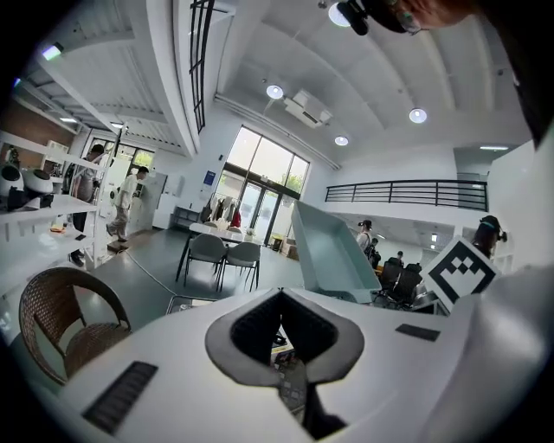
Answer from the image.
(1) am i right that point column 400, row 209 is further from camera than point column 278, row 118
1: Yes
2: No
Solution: 2
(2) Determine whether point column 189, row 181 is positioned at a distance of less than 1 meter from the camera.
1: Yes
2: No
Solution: 2
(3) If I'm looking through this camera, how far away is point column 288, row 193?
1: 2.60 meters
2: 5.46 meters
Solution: 2
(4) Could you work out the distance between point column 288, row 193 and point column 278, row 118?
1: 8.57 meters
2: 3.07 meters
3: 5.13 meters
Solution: 2
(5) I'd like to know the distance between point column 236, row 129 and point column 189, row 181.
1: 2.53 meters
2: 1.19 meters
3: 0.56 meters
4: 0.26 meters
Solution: 1
